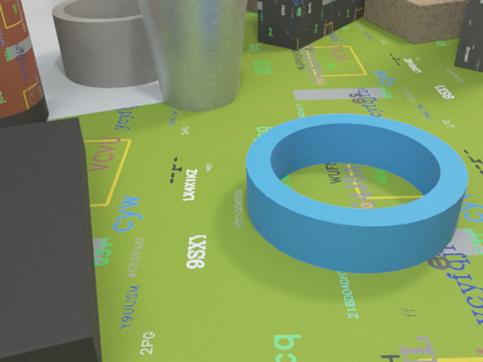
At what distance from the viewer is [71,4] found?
39.8cm

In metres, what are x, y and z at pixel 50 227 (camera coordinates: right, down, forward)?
(-0.074, 0.018, 0.199)

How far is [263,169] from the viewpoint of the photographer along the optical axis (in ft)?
0.751

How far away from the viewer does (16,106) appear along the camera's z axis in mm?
304

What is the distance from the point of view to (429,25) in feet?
1.432

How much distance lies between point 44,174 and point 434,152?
0.180m

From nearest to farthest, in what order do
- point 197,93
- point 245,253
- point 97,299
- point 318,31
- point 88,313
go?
point 88,313 < point 97,299 < point 245,253 < point 197,93 < point 318,31

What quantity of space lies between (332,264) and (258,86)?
19.7 centimetres

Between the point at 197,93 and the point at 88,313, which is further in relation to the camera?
the point at 197,93

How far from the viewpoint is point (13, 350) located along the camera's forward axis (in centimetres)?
14.9

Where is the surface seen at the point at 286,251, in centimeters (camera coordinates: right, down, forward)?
(1.9, 3.0, 21.6)

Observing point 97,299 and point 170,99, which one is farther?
point 170,99

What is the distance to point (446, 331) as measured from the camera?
18.0cm

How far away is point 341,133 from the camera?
269 millimetres

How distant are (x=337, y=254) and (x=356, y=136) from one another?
8.7 centimetres

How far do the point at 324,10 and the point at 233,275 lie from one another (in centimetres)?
31.9

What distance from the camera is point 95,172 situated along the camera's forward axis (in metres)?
0.276

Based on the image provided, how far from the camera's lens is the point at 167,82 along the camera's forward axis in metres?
0.332

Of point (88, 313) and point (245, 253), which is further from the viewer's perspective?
point (245, 253)

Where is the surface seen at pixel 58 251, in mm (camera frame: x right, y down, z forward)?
(-67, 26, 186)

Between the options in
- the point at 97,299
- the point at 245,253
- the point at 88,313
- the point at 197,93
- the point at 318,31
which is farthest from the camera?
the point at 318,31

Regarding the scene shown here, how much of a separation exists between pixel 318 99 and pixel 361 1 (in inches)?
8.11

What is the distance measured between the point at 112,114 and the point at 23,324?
20.2 cm
